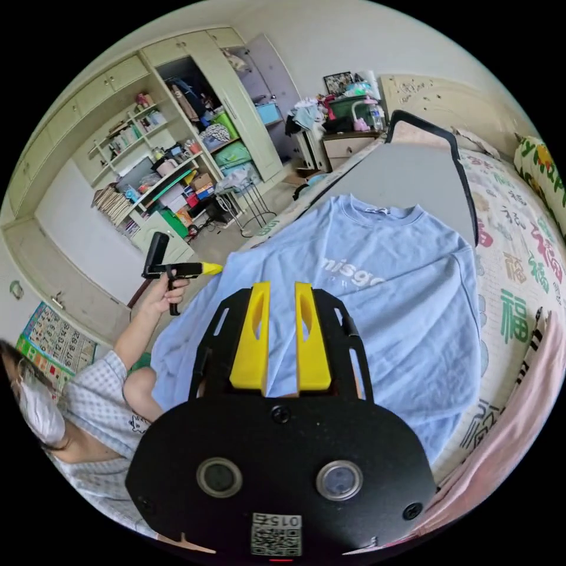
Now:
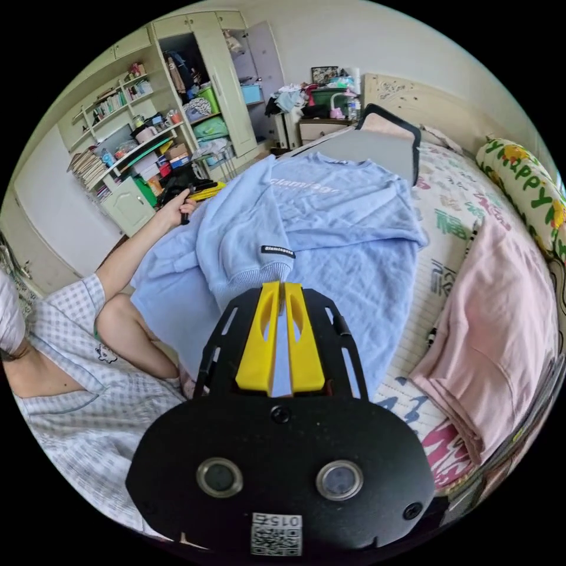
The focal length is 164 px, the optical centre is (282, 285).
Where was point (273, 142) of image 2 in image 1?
[299, 162]
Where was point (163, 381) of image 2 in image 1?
hidden
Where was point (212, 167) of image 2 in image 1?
[239, 194]
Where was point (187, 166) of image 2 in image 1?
[212, 198]
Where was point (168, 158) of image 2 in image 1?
[194, 188]
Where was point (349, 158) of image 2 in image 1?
[392, 201]
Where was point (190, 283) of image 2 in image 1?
hidden
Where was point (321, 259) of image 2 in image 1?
hidden
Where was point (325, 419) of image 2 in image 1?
on the gripper
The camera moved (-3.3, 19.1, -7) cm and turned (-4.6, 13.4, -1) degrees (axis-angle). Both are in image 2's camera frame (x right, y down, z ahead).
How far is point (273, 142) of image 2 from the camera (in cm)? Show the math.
Match in image 1: (299, 162)
Lens distortion: too large to triangulate
Depth ≈ 190.3 cm
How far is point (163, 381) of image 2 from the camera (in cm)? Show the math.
Match in image 1: hidden, so can't triangulate
Depth ≈ 32.2 cm
